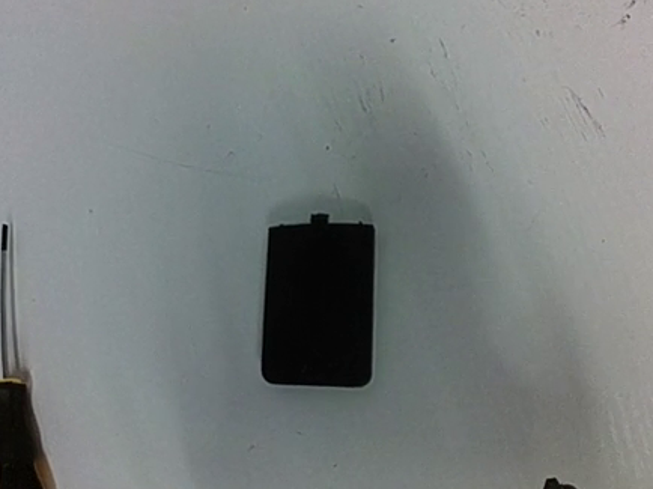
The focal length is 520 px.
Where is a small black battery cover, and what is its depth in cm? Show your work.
Pixel: (318, 304)
Edge pixels: (316, 387), (322, 213)
Apparent size = √((322 - 316)² + (387 - 213)²) = 174 px
True size ≈ 6.2 cm
Distance from the camera = focal length × true size / apparent size = 520 × 6.2 / 174 = 18.5 cm
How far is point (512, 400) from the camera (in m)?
0.16
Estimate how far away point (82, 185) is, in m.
0.21
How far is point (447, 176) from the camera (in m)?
0.18
